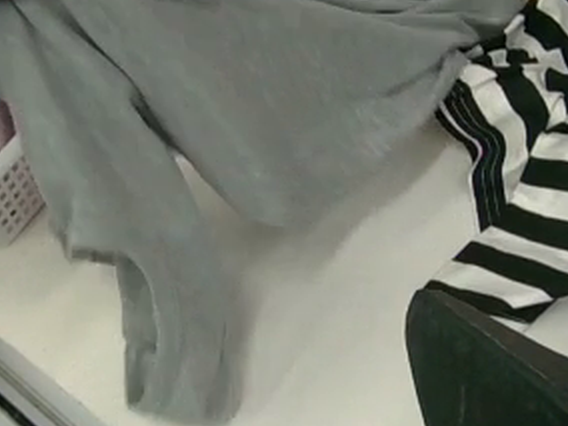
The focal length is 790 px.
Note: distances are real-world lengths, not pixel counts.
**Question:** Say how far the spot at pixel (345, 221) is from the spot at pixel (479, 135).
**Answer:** about 111 mm

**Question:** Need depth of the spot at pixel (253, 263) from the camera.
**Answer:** about 576 mm

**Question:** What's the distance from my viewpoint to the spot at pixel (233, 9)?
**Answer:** about 431 mm

